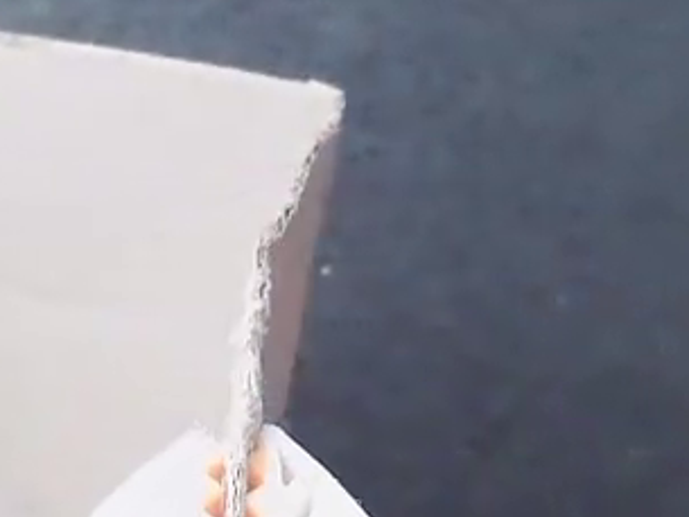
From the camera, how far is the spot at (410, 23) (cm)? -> 34.2
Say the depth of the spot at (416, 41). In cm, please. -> 34.0
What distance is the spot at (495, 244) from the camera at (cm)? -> 31.5
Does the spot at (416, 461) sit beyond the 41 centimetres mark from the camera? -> No.
